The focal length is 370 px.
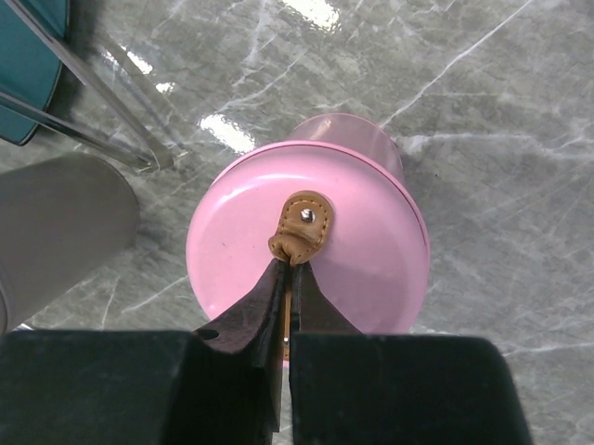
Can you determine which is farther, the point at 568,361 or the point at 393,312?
the point at 568,361

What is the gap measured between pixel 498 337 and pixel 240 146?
0.286 meters

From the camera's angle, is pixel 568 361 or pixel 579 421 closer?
pixel 568 361

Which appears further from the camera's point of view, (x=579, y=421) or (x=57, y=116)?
(x=579, y=421)

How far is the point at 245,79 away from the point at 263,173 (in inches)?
6.84

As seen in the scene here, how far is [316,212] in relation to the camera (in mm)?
135

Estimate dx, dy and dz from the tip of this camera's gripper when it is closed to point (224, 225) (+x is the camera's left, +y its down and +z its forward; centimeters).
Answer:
(2.7, -1.6, 0.0)

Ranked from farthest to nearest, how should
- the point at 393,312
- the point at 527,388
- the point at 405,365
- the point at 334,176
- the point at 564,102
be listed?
1. the point at 527,388
2. the point at 564,102
3. the point at 393,312
4. the point at 334,176
5. the point at 405,365

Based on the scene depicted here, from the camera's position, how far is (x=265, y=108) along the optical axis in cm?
28.9

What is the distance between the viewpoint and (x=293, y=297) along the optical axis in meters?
0.104

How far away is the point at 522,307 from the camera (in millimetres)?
313

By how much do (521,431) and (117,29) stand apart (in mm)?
350

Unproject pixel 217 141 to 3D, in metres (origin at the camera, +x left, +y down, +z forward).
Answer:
(0.073, -0.067, 0.307)

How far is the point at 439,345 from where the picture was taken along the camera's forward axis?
0.033 meters

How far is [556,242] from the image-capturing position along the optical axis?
28.7cm

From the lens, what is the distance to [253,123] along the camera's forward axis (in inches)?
11.64

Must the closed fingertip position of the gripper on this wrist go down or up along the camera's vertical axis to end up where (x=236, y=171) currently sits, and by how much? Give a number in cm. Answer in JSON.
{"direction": "up", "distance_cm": 3.8}

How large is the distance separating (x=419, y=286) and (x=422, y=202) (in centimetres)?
15.6

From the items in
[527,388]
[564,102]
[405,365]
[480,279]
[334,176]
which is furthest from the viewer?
[527,388]

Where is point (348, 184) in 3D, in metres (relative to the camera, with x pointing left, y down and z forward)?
(-0.016, -0.013, 0.133)

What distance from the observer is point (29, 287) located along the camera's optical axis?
0.235 metres

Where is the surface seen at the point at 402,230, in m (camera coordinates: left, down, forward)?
(-0.037, 0.004, 0.139)

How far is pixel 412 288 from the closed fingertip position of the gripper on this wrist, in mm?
51

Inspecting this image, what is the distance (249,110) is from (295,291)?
0.219m

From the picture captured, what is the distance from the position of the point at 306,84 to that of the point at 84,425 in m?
0.276

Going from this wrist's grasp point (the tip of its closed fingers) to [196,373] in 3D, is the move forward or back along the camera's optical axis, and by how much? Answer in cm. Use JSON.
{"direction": "back", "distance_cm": 11.2}

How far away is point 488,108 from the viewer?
260 millimetres
